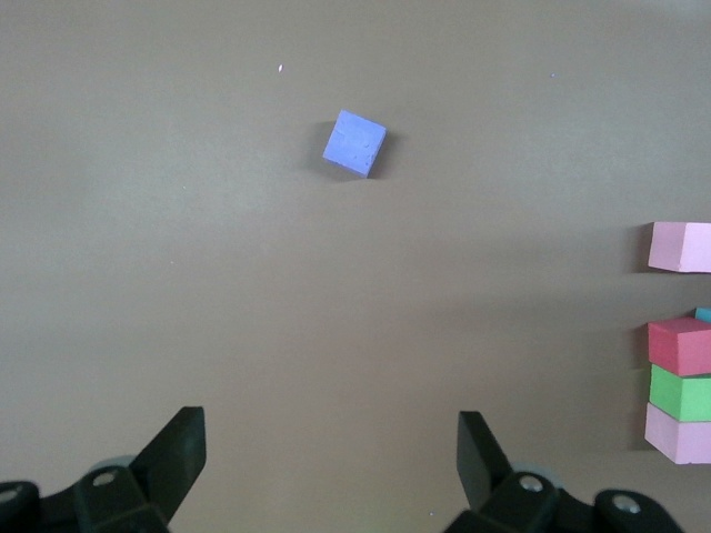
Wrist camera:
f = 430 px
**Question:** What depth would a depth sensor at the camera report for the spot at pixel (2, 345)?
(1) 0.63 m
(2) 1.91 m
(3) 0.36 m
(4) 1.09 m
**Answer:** 1

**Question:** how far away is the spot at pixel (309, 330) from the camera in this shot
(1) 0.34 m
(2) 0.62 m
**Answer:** 2

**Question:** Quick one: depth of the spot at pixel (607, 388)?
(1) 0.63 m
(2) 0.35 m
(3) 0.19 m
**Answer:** 1

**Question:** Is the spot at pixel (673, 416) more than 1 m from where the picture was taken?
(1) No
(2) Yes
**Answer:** 1

